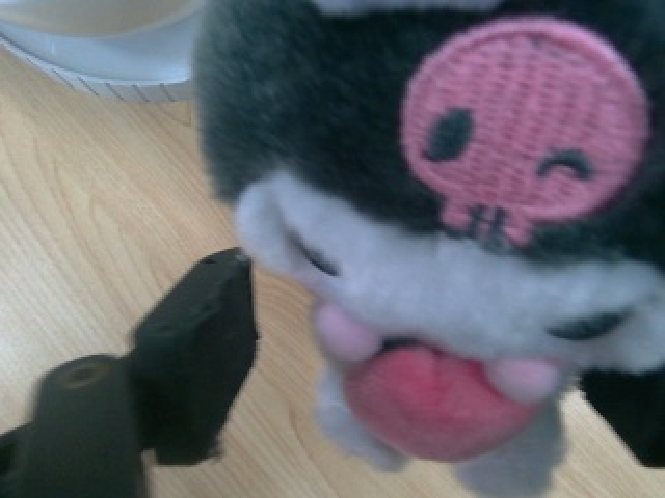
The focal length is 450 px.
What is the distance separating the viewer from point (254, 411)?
185 millimetres

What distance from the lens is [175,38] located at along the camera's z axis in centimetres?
18.4

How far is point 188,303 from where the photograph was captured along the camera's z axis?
0.08 metres

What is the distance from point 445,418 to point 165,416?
0.04 m

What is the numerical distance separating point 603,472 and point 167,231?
0.21 meters

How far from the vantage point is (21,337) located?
185mm

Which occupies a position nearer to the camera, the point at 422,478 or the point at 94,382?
the point at 94,382

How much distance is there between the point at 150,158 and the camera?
19.0cm

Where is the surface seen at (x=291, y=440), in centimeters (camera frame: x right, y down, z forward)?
(-1.6, 7.8, 18.5)

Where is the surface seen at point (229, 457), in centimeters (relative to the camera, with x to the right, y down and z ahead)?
(-4.1, 8.4, 18.4)

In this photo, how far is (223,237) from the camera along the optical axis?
18.9 cm

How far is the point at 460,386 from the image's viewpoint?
66 mm

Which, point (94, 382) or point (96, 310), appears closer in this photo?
point (94, 382)

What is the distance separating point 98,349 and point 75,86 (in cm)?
10.7

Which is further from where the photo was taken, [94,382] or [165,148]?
[165,148]

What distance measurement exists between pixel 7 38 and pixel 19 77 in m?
0.01

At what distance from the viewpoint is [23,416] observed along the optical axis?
183 millimetres

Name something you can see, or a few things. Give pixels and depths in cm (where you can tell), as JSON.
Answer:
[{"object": "plush toy", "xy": [464, 208]}, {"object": "wooden table", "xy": [15, 237], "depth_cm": 18.6}]
